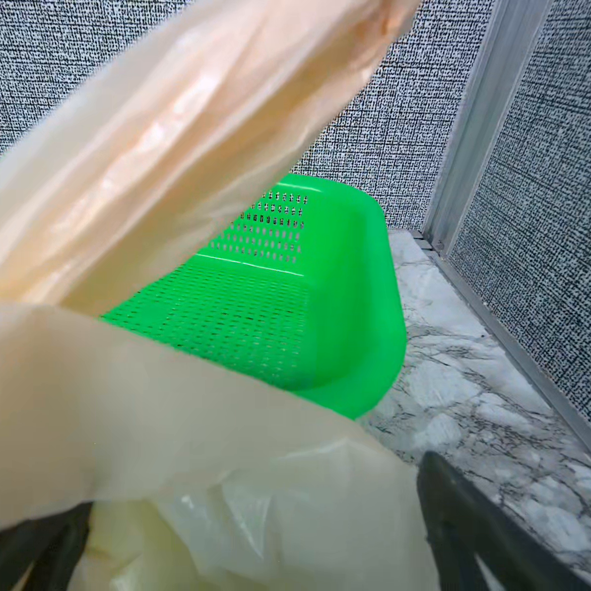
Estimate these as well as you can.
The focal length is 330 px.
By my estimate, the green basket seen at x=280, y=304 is 32.4 cm from the camera.
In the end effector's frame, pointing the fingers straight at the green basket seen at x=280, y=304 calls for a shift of 2.0 cm to the right and 7.1 cm down.
